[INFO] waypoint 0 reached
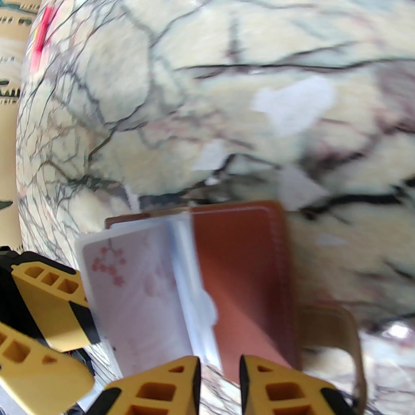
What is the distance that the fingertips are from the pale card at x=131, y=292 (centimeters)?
5.2 cm

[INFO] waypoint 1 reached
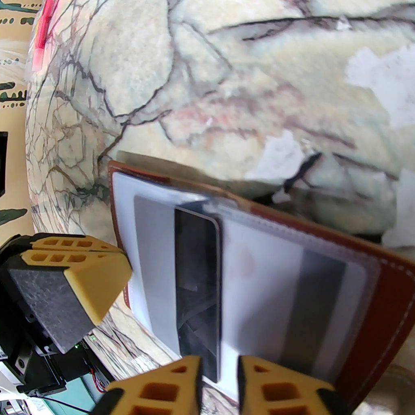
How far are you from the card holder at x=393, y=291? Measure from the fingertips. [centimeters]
6.0 cm

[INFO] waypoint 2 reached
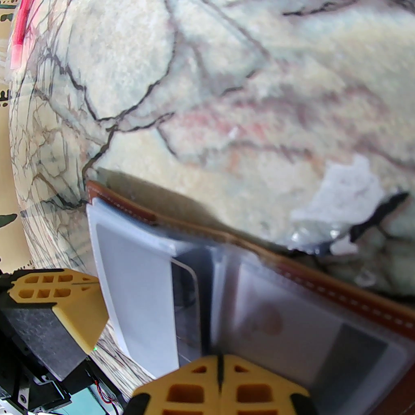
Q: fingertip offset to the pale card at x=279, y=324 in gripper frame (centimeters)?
right 1.4 cm, up 2.5 cm, back 1.1 cm

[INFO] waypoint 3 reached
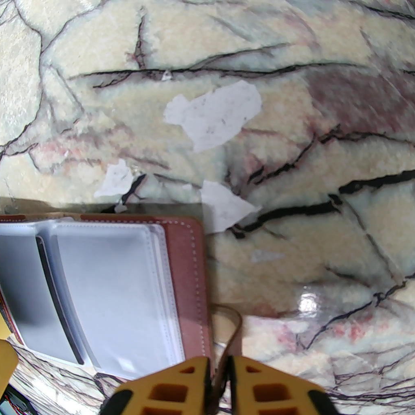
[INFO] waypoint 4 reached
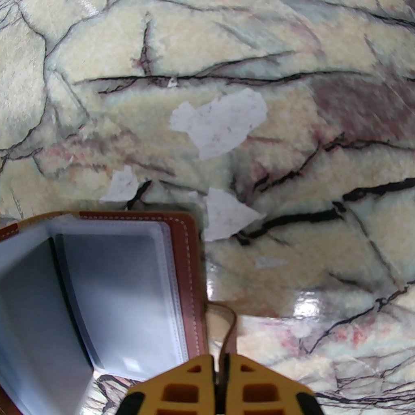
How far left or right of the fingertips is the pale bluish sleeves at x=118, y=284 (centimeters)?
left 4.8 cm

